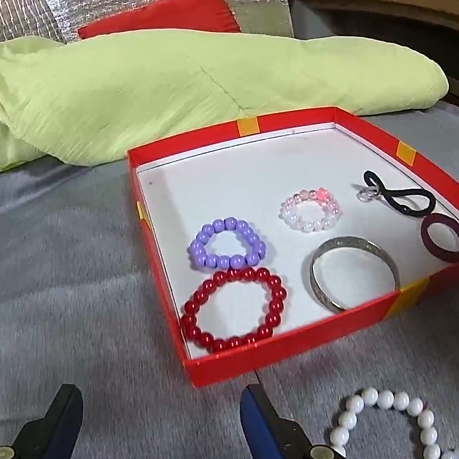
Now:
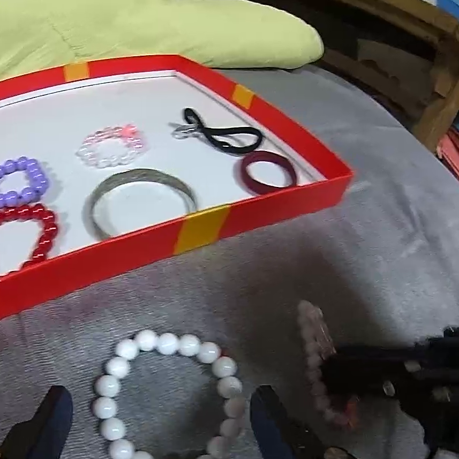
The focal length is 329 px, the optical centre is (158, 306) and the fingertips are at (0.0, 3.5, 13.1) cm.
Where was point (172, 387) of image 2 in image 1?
[385, 436]
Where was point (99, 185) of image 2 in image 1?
[313, 251]
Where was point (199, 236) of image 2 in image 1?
[404, 303]
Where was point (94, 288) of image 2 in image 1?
[322, 350]
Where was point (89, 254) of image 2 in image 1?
[328, 324]
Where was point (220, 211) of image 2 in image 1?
[422, 282]
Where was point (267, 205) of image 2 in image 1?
[452, 274]
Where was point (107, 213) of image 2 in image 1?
[324, 279]
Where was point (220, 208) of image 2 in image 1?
[423, 280]
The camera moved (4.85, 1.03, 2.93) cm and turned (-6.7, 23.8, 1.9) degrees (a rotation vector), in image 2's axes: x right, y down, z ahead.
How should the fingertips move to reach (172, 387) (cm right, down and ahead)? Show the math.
Same point in image 1: (385, 436)
Lens distortion: too large to triangulate
Depth ≈ 13.8 cm
Right of the camera = (x - centre x) * depth / focal length = (172 - 158) * 13.8 / 329 = 0.6 cm
Down from the camera = (y - centre y) * depth / focal length = (387 - 306) * 13.8 / 329 = 3.4 cm
Offset = (right, down, depth) - fingertips = (0.6, 3.4, 13.8) - (0.0, 3.5, 13.1) = (0.6, -0.1, 0.7) cm
Between the fingers? maybe
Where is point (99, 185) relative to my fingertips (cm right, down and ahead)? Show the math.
Same point in image 1: (313, 251)
Lens distortion: too large to triangulate
Depth ≈ 18.9 cm
Right of the camera ≈ -3.6 cm
Down from the camera ≈ -7.4 cm
Offset = (right, down, depth) - fingertips = (-3.6, -7.4, 18.9) - (0.0, 3.5, 13.1) = (-3.6, -10.9, 5.8) cm
Between the fingers? no
